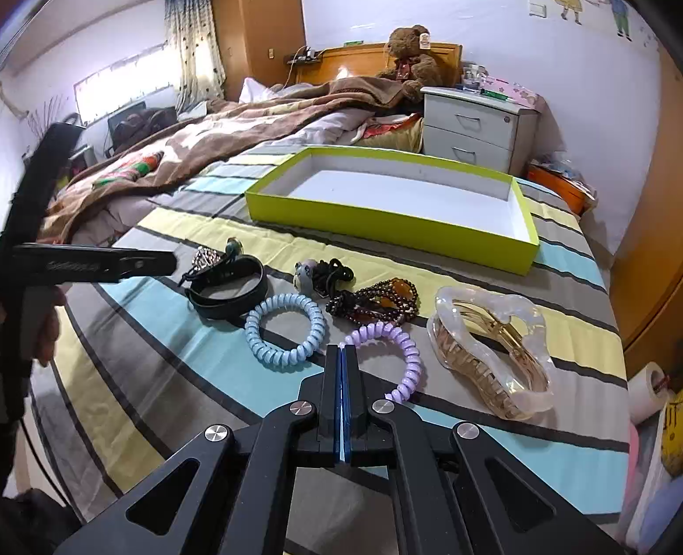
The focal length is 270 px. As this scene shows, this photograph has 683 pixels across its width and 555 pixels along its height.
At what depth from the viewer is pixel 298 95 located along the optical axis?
1.196 meters

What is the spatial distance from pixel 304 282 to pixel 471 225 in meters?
0.175

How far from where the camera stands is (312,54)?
153.7cm

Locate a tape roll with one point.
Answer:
(649, 386)

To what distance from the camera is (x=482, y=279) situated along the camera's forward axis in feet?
0.630

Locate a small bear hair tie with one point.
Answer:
(315, 273)

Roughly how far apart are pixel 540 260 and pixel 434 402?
0.579ft

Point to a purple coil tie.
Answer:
[395, 353]

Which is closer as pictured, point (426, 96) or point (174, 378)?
point (174, 378)

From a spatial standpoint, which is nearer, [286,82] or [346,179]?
[346,179]

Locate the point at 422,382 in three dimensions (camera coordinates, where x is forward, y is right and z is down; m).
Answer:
(0.139, 0.046, 0.059)

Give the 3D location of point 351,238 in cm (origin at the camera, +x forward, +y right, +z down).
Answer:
(23.7, 0.9, -3.5)

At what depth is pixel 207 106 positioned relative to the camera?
1904mm

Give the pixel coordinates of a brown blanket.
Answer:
(233, 123)

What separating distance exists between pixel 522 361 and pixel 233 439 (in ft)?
0.487

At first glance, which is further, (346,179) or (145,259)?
(346,179)

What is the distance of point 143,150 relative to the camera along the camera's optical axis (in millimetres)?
1203

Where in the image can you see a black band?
(227, 286)

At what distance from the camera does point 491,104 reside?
68.4 cm

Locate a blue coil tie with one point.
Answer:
(286, 327)

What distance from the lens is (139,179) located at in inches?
25.24

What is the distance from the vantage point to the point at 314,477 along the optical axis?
10.4cm

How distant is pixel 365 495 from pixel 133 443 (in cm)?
14.2
